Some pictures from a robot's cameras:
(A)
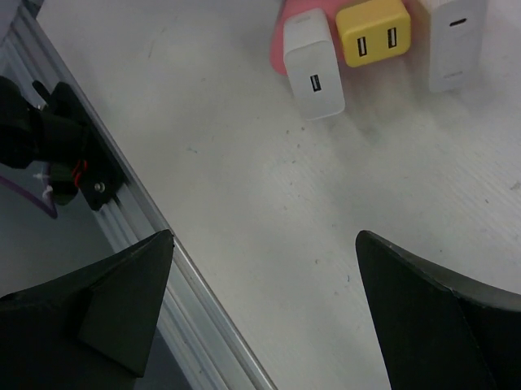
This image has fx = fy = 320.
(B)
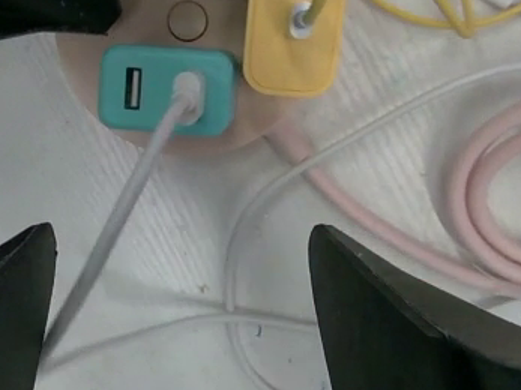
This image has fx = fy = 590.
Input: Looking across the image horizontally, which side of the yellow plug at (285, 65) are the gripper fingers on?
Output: left
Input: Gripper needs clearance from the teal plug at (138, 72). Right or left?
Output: right
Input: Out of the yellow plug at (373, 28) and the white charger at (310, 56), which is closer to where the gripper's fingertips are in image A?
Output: the white charger
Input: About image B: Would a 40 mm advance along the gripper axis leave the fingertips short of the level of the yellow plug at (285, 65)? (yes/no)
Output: yes
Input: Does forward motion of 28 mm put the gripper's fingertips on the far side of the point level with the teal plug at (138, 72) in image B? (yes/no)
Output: no
